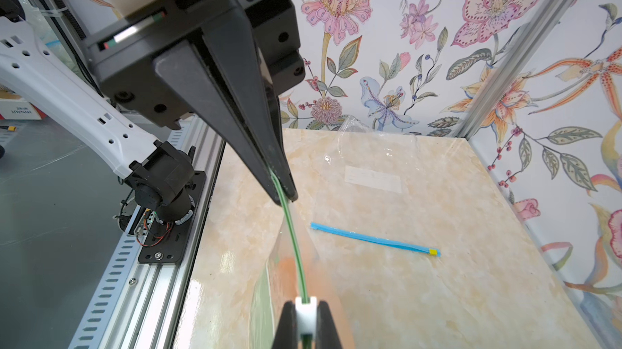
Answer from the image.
Prompt: Looking down the gripper's axis, how far ahead of the tips is the blue strip at x=407, y=247? No need to be exact. Say it as you would aloud.
Response: Thirty centimetres

Prompt: Sideways distance, fingertips to the blue strip at x=407, y=247? No need to be exact. Say it as you would aloud.
Response: Right by nineteen centimetres

